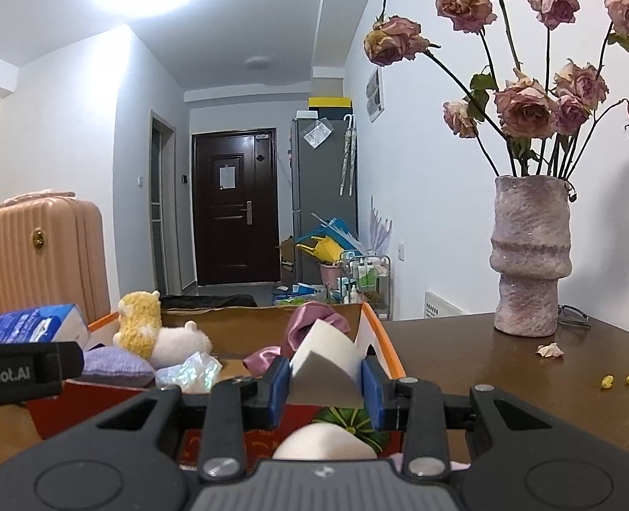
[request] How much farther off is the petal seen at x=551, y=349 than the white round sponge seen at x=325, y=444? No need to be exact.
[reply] ~198 mm.
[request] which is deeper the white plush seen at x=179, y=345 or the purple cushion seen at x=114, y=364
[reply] The white plush.
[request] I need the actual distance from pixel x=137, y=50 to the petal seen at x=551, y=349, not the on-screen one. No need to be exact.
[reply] ~3562 mm.
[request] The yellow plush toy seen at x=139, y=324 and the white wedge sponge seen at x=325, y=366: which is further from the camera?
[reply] The yellow plush toy.
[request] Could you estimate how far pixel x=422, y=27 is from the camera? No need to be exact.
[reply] ~1243 mm.
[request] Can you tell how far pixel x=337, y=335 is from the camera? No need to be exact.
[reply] ~138 mm.
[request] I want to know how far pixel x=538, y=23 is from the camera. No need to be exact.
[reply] ~555 mm.
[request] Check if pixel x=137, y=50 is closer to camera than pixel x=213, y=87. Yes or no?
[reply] Yes.
